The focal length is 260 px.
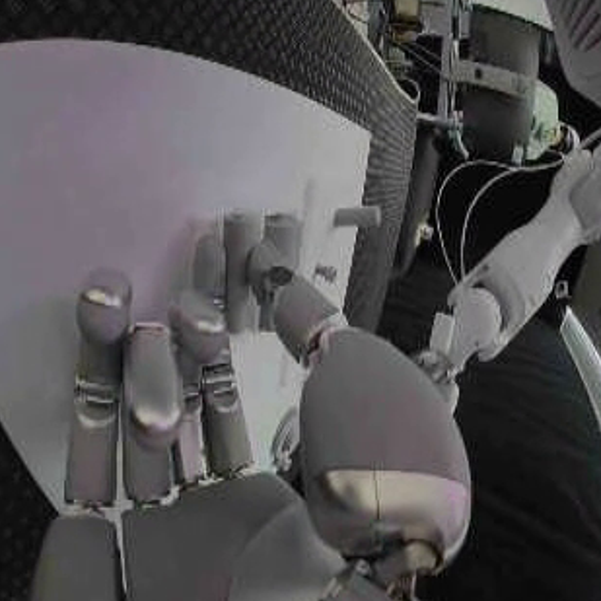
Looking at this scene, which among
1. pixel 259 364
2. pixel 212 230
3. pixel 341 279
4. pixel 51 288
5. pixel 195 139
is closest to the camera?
pixel 51 288

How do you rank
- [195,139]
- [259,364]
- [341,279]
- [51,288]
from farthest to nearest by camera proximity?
[341,279] → [259,364] → [195,139] → [51,288]

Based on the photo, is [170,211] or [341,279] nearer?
[170,211]

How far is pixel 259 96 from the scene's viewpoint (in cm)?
14.2

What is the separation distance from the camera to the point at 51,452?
0.08m

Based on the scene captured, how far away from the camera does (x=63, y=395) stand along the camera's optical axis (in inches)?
3.14

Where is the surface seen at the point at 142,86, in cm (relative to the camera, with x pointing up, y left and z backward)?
(7.4, 6.2, -8.2)

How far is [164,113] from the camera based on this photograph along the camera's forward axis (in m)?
0.10

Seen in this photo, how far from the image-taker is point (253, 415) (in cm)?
24.5

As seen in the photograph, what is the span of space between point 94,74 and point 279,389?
269 millimetres

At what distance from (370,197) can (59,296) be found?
39.6 cm

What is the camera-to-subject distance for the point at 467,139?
999 mm

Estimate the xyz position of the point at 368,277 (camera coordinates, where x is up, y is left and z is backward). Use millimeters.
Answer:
(37, -135, -510)

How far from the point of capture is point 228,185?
0.14m

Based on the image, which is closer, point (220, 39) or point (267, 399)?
point (220, 39)

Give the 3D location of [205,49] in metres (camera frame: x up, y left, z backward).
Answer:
(0.102, 0.043, -0.102)

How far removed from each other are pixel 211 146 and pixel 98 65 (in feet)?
0.21

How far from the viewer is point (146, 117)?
0.289 feet

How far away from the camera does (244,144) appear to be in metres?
0.14

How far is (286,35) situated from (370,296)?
0.48 meters

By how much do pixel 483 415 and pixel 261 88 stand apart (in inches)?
65.00

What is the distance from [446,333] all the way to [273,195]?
1.140 feet

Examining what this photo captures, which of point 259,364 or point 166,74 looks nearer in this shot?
point 166,74
